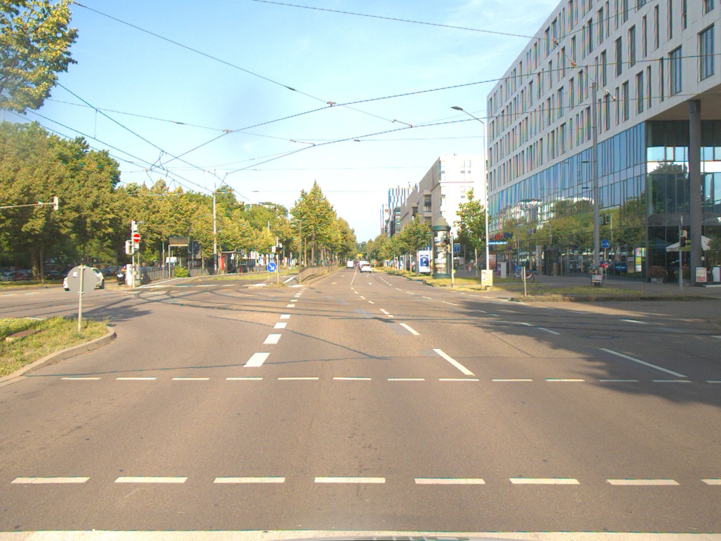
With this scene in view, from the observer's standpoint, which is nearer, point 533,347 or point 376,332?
point 533,347

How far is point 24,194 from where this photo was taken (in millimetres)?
58997

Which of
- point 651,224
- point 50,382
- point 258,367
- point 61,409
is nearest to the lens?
point 61,409

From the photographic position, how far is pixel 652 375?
32.1 feet

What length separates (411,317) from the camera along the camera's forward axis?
64.2ft

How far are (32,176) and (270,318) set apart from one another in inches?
1826

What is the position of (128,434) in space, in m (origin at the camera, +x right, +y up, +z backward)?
(-2.07, -1.39, -6.54)

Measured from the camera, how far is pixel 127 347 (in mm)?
12840

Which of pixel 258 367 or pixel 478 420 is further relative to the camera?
pixel 258 367

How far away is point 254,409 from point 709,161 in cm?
5023

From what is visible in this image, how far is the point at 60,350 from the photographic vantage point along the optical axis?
1160cm

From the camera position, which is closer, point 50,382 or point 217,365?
point 50,382

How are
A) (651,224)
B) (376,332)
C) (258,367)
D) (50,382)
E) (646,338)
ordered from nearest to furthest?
(50,382) < (258,367) < (646,338) < (376,332) < (651,224)

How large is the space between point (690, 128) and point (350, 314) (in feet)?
105

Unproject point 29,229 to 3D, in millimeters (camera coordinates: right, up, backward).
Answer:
(-26435, 3128, -58527)

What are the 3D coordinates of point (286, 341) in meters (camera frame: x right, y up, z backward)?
(-1.39, -1.28, -13.76)

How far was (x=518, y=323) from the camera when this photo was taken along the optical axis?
1743cm

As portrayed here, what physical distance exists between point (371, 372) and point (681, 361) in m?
4.96

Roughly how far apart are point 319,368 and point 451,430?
159 inches

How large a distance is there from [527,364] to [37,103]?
8220mm

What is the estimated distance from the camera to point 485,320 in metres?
18.3

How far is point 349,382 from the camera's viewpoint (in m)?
9.13

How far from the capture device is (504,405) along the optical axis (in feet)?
25.8
